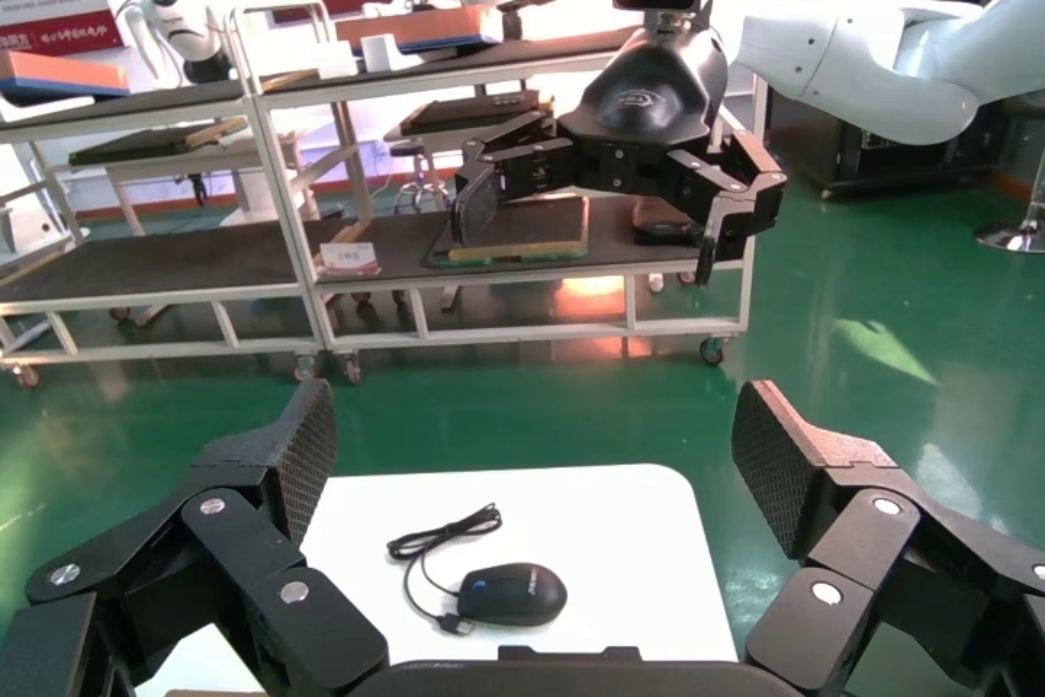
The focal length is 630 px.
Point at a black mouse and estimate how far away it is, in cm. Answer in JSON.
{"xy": [514, 594], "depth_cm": 59.8}
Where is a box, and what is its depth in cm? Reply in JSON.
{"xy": [428, 29], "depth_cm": 180.9}
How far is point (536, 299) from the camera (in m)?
2.62
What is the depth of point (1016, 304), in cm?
232.4
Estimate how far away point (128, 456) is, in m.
2.10
